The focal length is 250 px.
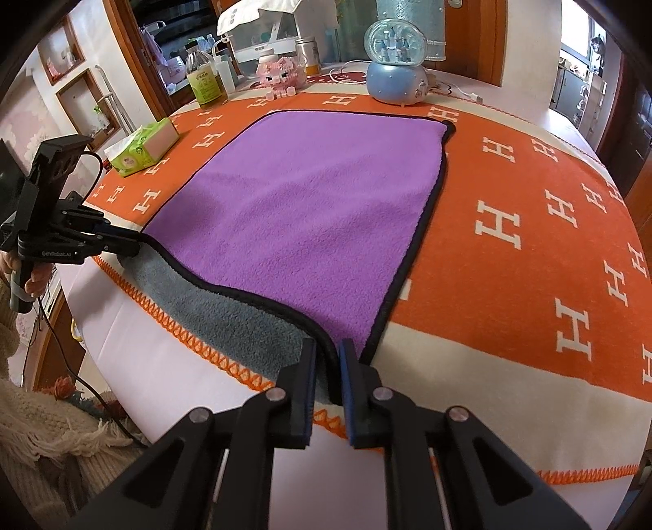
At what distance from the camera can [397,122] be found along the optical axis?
267 mm

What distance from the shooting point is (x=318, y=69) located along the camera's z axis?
1.462ft

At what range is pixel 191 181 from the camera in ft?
0.897

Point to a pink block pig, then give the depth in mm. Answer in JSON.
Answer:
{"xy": [281, 75], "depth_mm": 355}

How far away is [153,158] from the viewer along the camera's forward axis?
341 mm

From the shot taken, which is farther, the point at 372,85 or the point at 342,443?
the point at 372,85

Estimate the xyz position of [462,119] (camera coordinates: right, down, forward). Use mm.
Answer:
(205, -244, 278)

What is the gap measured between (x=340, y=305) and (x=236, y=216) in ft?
0.441

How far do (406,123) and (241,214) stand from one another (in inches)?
9.19

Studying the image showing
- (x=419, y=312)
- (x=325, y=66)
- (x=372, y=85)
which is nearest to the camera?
(x=419, y=312)

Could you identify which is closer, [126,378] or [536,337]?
[536,337]

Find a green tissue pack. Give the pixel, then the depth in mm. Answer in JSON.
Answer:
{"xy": [140, 148], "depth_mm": 309}

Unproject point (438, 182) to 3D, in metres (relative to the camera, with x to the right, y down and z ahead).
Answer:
(0.104, -0.092, 0.204)

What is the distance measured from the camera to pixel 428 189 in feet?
0.656

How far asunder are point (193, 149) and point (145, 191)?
108 mm

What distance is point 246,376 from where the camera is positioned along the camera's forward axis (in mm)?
152

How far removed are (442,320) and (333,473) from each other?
119 millimetres

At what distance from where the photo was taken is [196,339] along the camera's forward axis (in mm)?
171

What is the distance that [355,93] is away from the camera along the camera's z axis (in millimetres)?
355

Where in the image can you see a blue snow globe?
(397,69)
